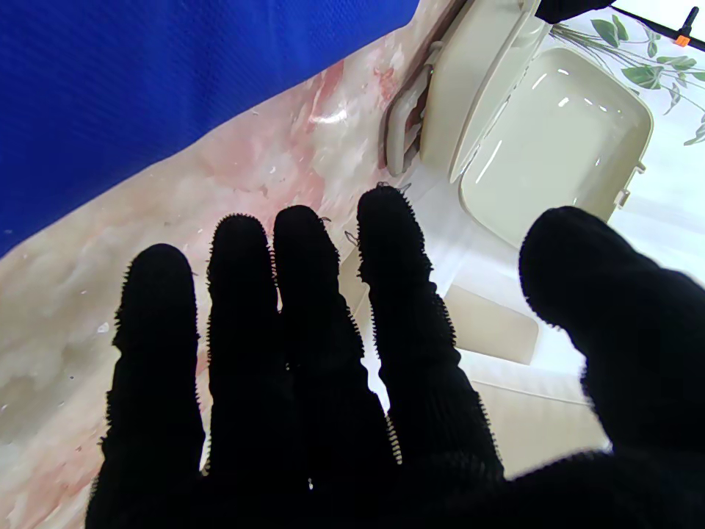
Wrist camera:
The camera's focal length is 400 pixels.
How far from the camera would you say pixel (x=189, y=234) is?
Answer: 8.1 inches.
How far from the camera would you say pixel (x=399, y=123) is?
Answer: 15.6 inches.
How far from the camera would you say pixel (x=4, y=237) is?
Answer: 3.2 inches.
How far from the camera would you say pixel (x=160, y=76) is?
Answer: 3.9 inches.
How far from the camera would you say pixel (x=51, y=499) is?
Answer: 8.8 inches.
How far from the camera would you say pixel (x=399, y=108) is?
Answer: 15.1 inches.
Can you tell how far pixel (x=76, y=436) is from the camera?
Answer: 8.3 inches.
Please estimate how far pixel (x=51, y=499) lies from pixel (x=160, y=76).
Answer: 10.1 inches.
